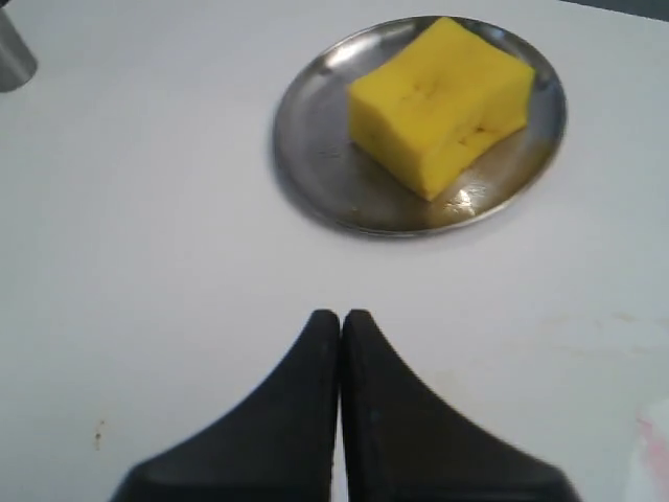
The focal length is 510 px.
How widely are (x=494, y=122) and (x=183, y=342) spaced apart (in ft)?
1.012

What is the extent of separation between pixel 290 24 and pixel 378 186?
0.834ft

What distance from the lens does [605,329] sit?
0.356 meters

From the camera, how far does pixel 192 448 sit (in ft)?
0.211

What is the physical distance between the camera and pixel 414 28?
0.529 meters

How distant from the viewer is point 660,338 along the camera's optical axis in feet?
1.139

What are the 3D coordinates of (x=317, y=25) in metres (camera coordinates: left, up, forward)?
(0.018, 0.228, 0.576)

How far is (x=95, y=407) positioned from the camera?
393mm

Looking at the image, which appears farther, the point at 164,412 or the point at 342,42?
the point at 342,42

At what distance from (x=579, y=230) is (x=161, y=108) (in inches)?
16.65

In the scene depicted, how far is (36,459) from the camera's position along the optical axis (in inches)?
14.99

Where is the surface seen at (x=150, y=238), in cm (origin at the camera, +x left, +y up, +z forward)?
(16.5, -0.8, 46.5)

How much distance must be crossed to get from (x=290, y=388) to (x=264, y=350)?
1.036 ft

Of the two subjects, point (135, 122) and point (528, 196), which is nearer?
point (528, 196)

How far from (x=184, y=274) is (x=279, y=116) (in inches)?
6.91

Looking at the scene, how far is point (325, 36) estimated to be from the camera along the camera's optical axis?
56.4cm

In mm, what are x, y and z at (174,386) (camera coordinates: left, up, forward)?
(120, -118, 391)

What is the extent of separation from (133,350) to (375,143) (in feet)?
0.858

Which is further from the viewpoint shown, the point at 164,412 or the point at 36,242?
the point at 36,242

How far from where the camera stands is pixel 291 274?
1.383 feet

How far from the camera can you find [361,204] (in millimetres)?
440
